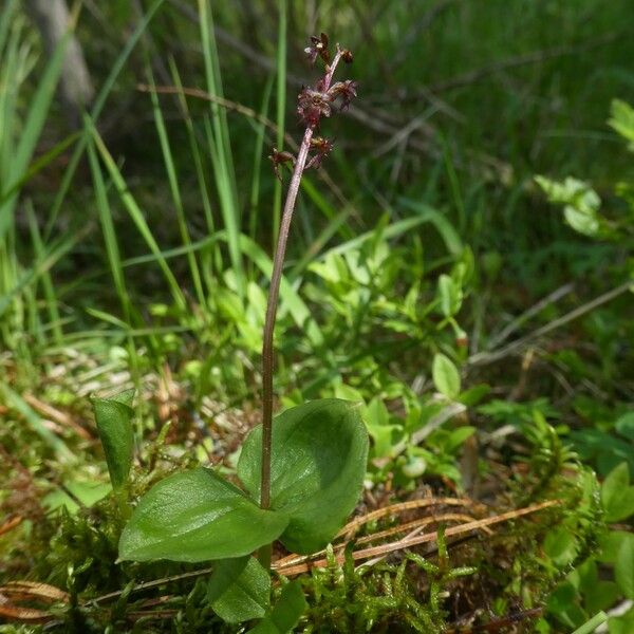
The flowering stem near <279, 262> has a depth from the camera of 16.3 centimetres.
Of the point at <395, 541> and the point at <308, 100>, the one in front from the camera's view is the point at <308, 100>.
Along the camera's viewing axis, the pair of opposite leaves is 16.4 centimetres out.
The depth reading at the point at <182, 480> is 16.7 centimetres.
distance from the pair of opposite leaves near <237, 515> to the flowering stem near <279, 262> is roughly 4.0 centimetres
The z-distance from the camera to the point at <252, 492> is 17.4 centimetres.
